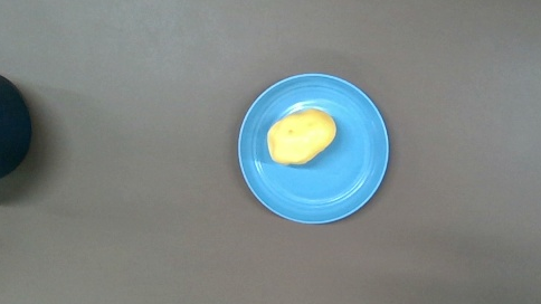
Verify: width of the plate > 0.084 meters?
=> yes
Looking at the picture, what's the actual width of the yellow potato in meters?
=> My estimate is 0.062 meters.
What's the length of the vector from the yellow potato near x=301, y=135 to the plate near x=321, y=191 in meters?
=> ~0.094 meters
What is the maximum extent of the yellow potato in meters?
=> 0.091 meters, roughly.
